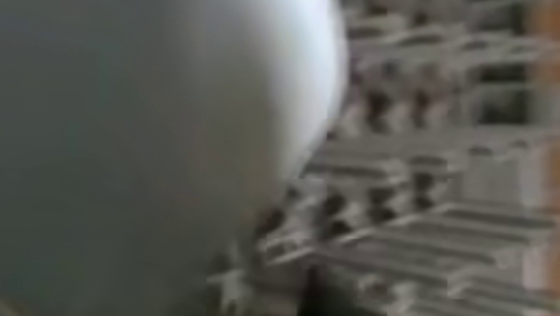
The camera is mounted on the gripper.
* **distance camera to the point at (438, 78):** 43.6 centimeters
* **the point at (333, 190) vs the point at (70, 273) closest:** the point at (70, 273)
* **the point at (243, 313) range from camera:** 30.1 centimeters
